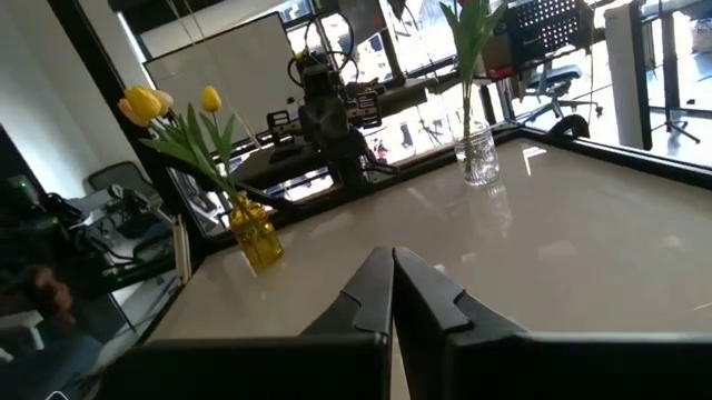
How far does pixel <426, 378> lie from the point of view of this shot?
7.0 centimeters.
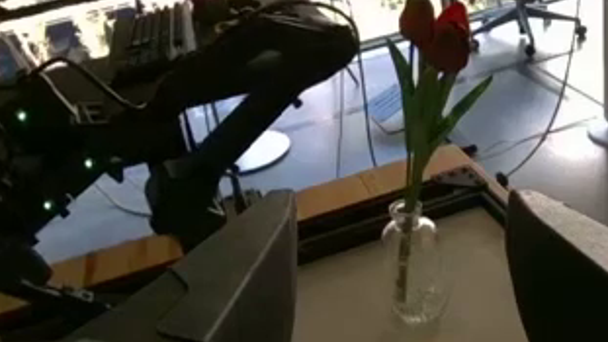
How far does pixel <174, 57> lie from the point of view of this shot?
115.1 centimeters.
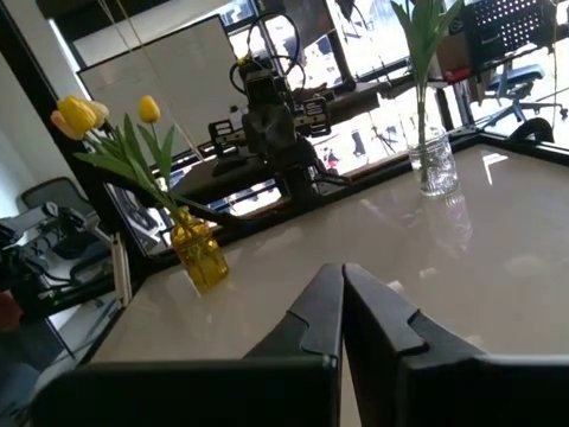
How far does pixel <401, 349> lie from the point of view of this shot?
6.0 centimeters.
